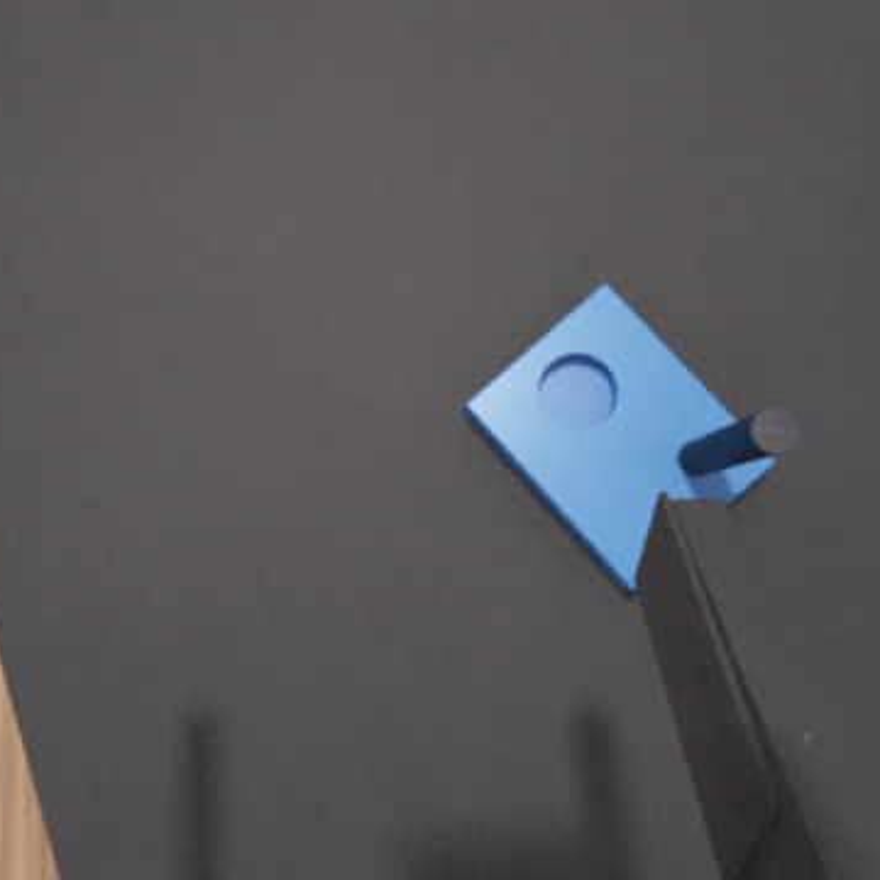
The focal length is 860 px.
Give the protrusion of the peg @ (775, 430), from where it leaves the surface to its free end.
about 5 cm
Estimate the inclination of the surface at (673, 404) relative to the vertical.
about 90°
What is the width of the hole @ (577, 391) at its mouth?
about 2 cm
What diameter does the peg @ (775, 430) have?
about 1 cm
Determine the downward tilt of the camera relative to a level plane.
about 82°
